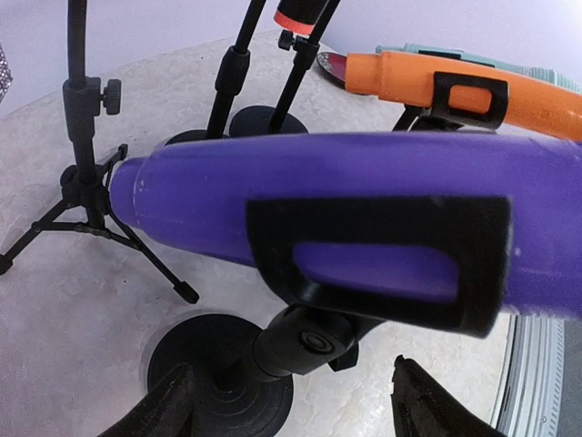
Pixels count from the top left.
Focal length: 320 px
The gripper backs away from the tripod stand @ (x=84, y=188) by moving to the right.
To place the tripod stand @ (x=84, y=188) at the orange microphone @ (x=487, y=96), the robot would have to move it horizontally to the right in the image.
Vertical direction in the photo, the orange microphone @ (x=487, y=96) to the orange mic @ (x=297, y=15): up.
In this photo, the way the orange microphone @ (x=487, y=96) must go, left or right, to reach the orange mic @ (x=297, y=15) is left.
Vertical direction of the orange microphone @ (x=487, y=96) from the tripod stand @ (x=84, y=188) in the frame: up
